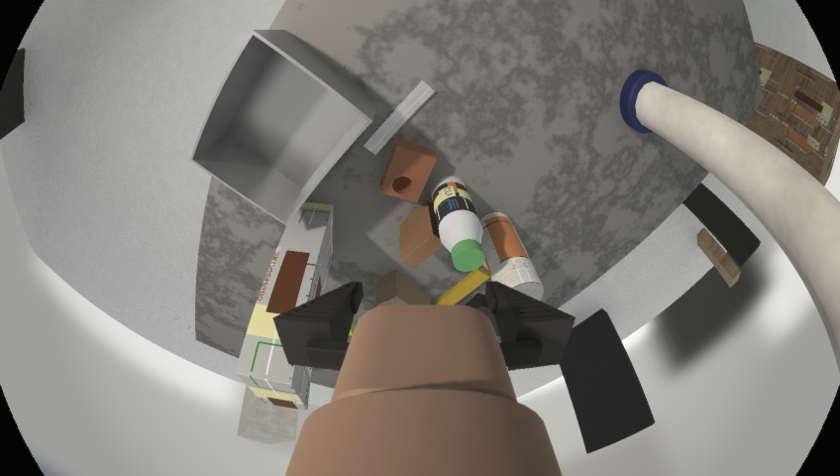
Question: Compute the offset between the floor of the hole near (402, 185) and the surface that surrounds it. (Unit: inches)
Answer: 0.6 in

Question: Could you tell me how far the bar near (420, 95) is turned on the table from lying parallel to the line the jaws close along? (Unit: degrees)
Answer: 46 deg

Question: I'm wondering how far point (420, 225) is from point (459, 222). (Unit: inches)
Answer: 2.9 in

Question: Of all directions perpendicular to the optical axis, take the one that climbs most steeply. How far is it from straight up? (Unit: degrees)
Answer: 49 deg

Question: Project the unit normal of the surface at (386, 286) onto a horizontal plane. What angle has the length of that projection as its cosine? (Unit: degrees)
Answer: 0 deg

